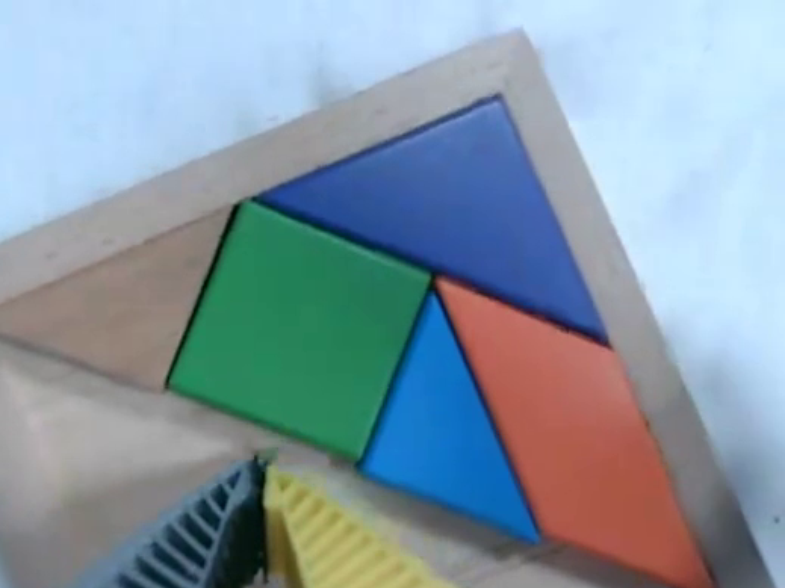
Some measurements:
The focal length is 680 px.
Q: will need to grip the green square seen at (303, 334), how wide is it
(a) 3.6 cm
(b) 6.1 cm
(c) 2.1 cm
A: a
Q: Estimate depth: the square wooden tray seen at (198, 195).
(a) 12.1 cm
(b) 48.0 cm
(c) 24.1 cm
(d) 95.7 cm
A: a
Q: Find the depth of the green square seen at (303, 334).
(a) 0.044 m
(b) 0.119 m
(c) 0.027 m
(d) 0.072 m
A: b
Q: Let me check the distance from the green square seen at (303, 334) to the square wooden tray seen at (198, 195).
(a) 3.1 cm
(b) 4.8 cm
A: a
